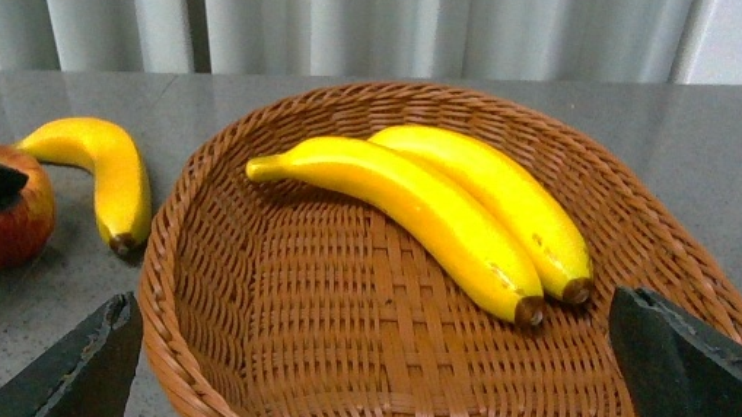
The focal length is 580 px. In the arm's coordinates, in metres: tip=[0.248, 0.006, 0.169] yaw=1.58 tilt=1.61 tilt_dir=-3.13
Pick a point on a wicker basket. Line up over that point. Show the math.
Wicker basket: at (334, 372)
Going straight down, the gripper lands: below the image
Offset right in the image ~ -0.001 m
Offset up in the image ~ 0.118 m
Image right, in the arm's axes = (cos(yaw), sin(yaw)) = (cos(1.58), sin(1.58)) = (-0.009, 1.000)
Image up, in the arm's axes = (-sin(yaw), cos(yaw)) = (-1.000, -0.009)
Move = offset right * image right + offset up * image up = -0.001 * (-0.009, 1.000) + 0.118 * (-1.000, -0.009) = (-0.118, -0.002) m
Target = tip + move = (0.248, 0.006) + (-0.118, -0.002) = (0.130, 0.004) m
Length of the move = sqrt((-0.118)**2 + (-0.002)**2) = 0.118 m
Lined up to begin with (within 0.02 m)? 0.118 >= 0.02, so no
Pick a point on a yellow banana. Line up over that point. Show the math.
Yellow banana: at (95, 145)
Going straight down, the gripper lands: below the image
Offset right in the image ~ -0.169 m
Offset up in the image ~ 0.307 m
Image right, in the arm's axes = (cos(yaw), sin(yaw)) = (cos(1.58), sin(1.58)) = (-0.009, 1.000)
Image up, in the arm's axes = (-sin(yaw), cos(yaw)) = (-1.000, -0.009)
Move = offset right * image right + offset up * image up = -0.169 * (-0.009, 1.000) + 0.307 * (-1.000, -0.009) = (-0.305, -0.172) m
Target = tip + move = (0.248, 0.006) + (-0.305, -0.172) = (-0.057, -0.166) m
Length of the move = sqrt((-0.305)**2 + (-0.172)**2) = 0.350 m
Lined up to begin with (within 0.02 m)? 0.350 >= 0.02, so no
